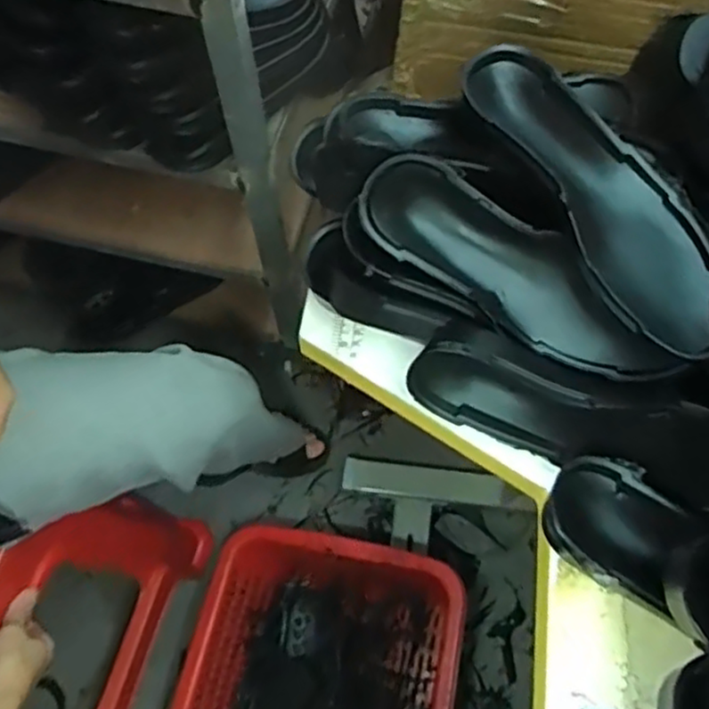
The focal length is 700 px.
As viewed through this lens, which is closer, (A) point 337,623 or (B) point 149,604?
(B) point 149,604

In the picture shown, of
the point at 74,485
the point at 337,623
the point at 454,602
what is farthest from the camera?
the point at 337,623

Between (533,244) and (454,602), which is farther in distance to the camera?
(454,602)

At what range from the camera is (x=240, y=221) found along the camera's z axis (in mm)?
1006

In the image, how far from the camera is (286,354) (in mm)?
1291

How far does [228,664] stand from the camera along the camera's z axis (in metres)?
1.064

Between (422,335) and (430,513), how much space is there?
697 mm

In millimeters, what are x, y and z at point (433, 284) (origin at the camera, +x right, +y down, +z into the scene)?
(57, -50, 495)

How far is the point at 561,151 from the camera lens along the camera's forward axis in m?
0.501

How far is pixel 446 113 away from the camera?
531mm

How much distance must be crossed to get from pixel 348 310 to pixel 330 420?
2.442 ft

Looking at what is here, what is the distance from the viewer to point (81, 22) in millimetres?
635

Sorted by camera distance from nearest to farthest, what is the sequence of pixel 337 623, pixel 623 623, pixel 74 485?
pixel 623 623 < pixel 74 485 < pixel 337 623

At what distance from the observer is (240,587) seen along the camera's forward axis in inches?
41.51

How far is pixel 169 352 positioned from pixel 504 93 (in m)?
0.429

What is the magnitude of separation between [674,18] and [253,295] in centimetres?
76.0

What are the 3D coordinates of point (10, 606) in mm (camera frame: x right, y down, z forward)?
(-326, 237, 716)

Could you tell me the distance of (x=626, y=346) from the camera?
1.637ft

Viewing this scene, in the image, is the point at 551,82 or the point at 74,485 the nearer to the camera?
the point at 551,82

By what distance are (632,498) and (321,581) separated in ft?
2.345

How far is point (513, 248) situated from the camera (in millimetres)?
500

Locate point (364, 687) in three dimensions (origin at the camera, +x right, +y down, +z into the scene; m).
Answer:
(0.018, 0.481, 1.071)

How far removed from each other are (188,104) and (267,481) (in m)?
0.705
